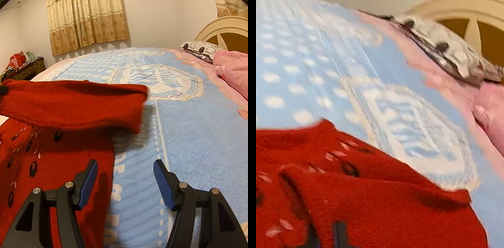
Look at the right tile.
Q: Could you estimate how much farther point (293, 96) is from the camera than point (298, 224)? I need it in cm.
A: Relative to the camera, point (293, 96) is deeper than point (298, 224) by 16.5 cm.
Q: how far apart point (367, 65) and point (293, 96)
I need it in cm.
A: Point (367, 65) and point (293, 96) sit about 30.0 cm from each other.
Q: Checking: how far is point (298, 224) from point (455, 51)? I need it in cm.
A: The real-world distance between point (298, 224) and point (455, 51) is approximately 103.7 cm.
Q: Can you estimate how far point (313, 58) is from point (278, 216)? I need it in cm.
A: Measured point to point, point (278, 216) and point (313, 58) are 40.4 cm apart.
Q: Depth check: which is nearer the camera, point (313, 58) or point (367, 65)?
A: Of point (367, 65) and point (313, 58), the one nearer the lens is point (313, 58).
